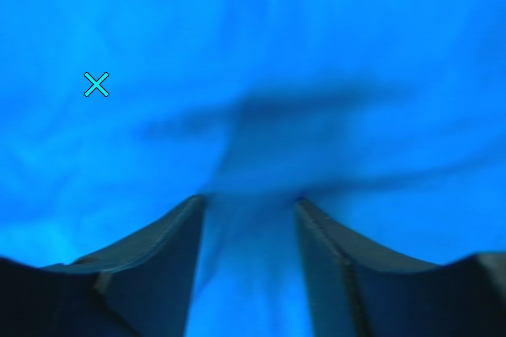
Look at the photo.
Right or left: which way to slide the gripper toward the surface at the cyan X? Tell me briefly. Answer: Left, as far as I can tell.
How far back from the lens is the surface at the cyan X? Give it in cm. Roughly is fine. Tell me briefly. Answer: Close to 14 centimetres.
